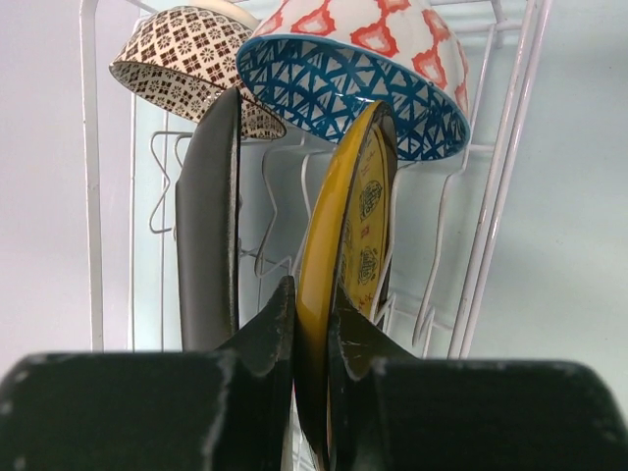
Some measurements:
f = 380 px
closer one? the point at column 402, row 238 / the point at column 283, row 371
The point at column 283, row 371
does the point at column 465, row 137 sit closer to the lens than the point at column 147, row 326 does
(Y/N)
Y
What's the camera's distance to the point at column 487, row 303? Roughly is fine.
Approximately 233 millimetres
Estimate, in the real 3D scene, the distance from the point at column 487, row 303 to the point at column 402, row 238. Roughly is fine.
Approximately 67 millimetres
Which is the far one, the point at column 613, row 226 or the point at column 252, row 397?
The point at column 613, row 226
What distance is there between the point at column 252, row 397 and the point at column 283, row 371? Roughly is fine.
Approximately 19 millimetres
